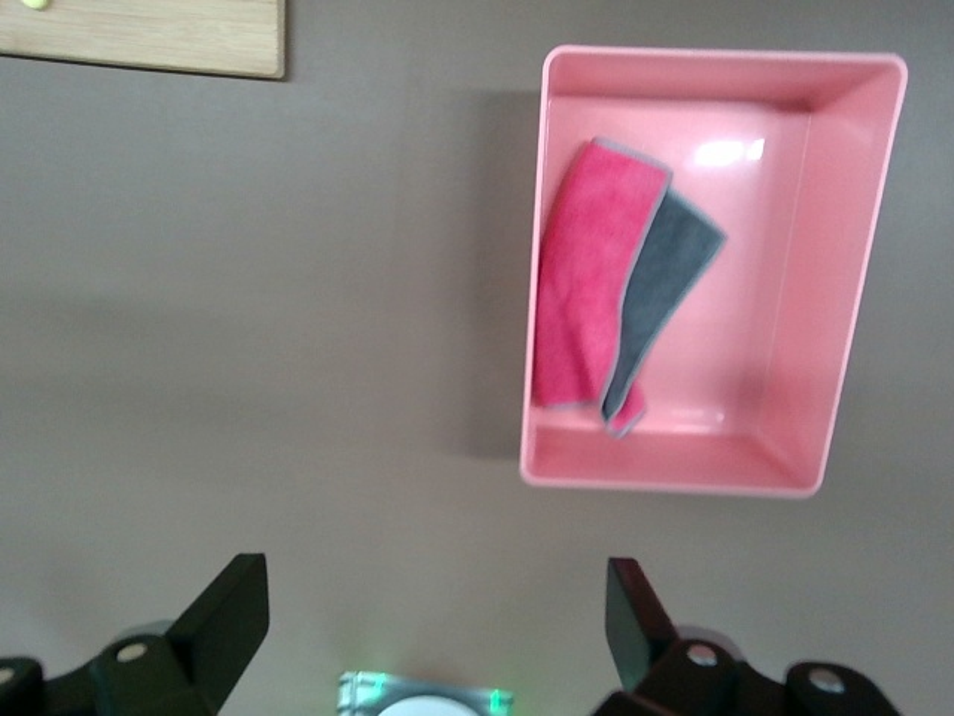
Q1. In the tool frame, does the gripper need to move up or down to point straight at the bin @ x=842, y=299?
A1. Up.

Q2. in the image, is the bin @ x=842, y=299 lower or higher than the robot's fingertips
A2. Higher.

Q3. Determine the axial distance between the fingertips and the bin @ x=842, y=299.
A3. 0.27 meters.

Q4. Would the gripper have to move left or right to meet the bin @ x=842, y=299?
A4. Right.

